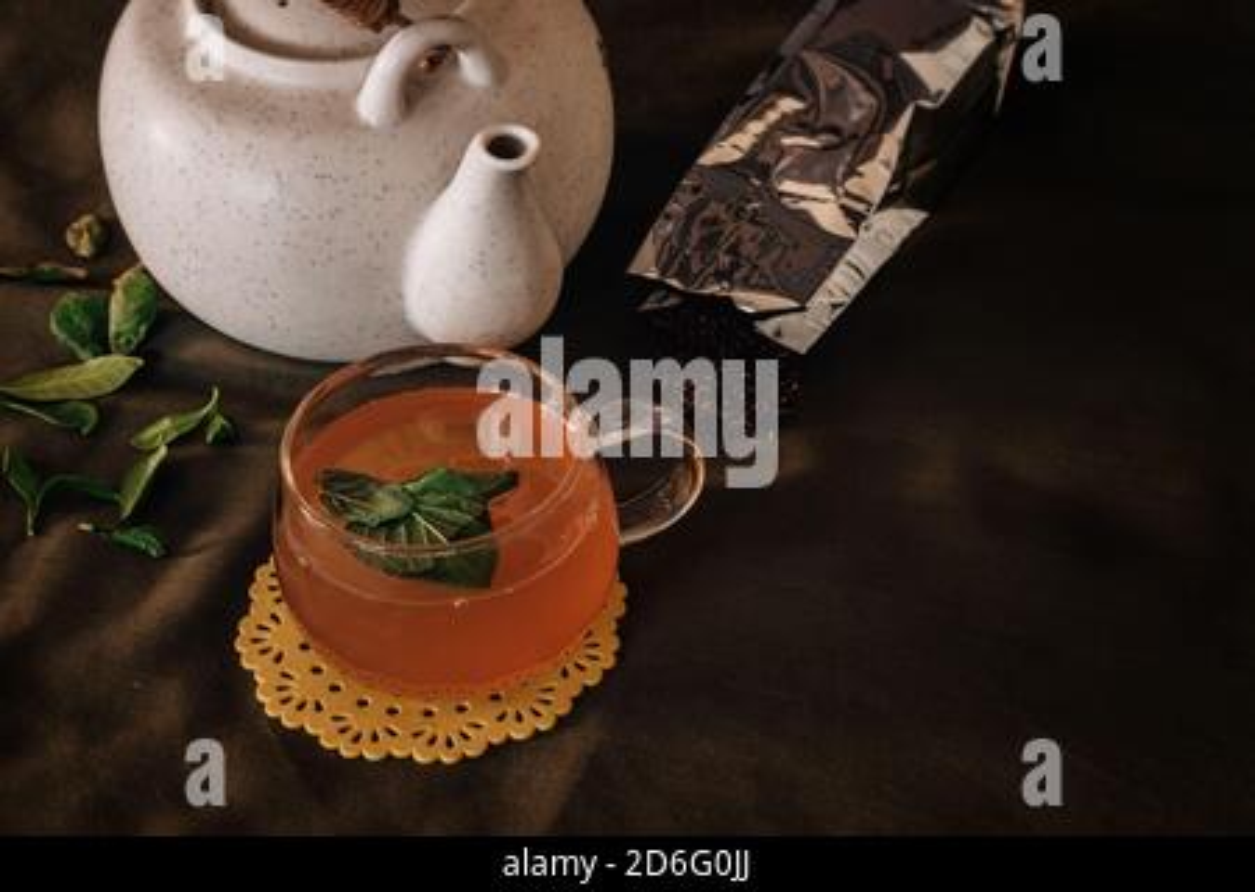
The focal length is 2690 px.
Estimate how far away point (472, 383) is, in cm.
73.5
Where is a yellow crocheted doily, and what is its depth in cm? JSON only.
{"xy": [400, 714], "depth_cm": 71.8}
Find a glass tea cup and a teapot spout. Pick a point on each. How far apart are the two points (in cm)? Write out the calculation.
Glass tea cup: pixel (481, 570), depth ~ 68.5 cm
Teapot spout: pixel (486, 249), depth ~ 75.2 cm
Offset in the image plane ~ 8.6 cm
Depth offset = 75.2 - 68.5 = 6.7 cm
Distance = sqrt(offset in the image plane**2 + depth offset**2) = sqrt(8.6**2 + 6.7**2) = 10.9 cm
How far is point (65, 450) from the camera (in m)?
0.786
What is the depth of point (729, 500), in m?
0.778
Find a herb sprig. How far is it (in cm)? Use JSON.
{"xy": [419, 519], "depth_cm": 69.2}
